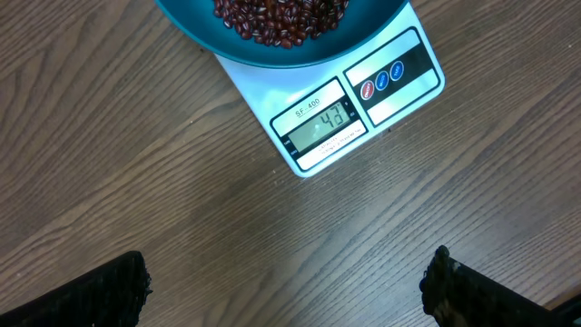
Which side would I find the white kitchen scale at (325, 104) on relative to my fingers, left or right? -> Right
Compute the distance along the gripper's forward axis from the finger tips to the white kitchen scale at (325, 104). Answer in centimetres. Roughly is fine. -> Roughly 17 centimeters
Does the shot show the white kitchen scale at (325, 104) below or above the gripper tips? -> Above
